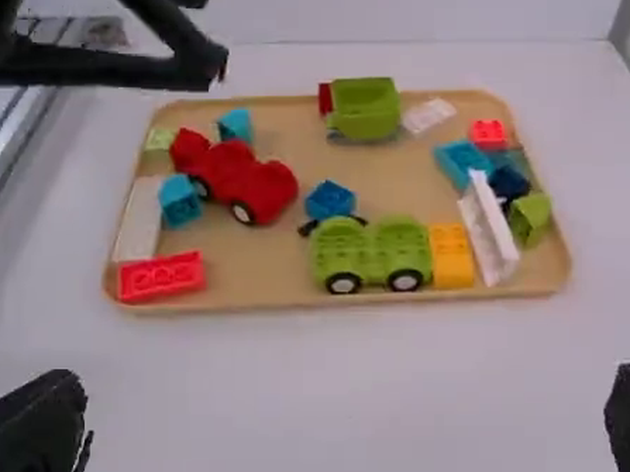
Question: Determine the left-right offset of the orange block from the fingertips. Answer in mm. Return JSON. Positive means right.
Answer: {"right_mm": 84}

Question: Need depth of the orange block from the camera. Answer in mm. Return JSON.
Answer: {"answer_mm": 442}

